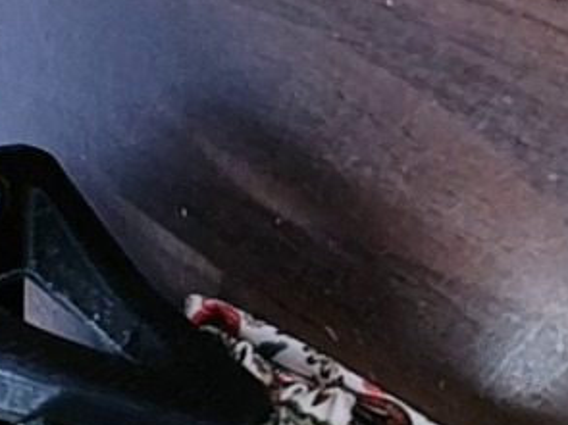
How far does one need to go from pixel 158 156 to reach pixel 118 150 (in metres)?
0.017

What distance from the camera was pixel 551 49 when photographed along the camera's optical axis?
0.232 feet

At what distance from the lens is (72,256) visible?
4.28 inches

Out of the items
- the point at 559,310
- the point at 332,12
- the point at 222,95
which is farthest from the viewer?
the point at 222,95

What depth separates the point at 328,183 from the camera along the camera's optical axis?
0.324 ft

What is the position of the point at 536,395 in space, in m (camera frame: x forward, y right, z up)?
(0.076, 0.031, -0.023)

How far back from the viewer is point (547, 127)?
7.2 centimetres

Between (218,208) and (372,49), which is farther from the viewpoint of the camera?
(218,208)

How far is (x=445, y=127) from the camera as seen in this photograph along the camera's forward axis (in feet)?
0.272

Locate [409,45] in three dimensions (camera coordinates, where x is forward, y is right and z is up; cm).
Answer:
(8.6, 1.7, 2.3)

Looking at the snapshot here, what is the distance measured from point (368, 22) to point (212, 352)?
0.174 feet

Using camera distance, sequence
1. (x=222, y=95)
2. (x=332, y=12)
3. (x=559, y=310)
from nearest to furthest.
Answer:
1. (x=559, y=310)
2. (x=332, y=12)
3. (x=222, y=95)

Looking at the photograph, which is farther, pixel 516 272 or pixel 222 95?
pixel 222 95

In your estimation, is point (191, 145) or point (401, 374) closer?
point (401, 374)

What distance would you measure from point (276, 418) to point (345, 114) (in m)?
0.045

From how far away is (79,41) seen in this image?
6.24 inches

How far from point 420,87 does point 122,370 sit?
0.178 ft

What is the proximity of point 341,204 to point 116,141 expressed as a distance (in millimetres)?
70

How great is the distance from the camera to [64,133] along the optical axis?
16.7 cm

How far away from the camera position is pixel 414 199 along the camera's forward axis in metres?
0.088

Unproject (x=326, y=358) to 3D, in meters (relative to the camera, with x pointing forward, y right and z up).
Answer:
(0.102, 0.007, -0.023)

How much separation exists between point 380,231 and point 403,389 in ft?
0.076

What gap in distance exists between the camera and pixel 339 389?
0.096 metres
